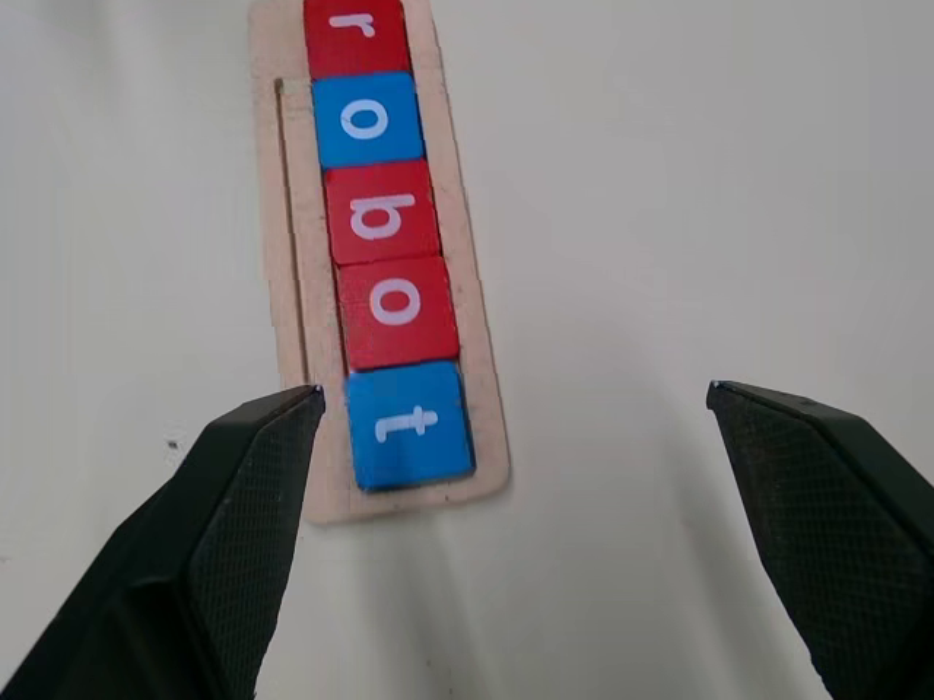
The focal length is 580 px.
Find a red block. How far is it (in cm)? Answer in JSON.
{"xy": [397, 312], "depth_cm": 14.8}
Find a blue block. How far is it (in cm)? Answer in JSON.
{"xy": [410, 441], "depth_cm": 14.1}
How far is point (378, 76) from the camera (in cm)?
16.8
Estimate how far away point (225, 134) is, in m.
0.17
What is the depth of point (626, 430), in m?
0.15
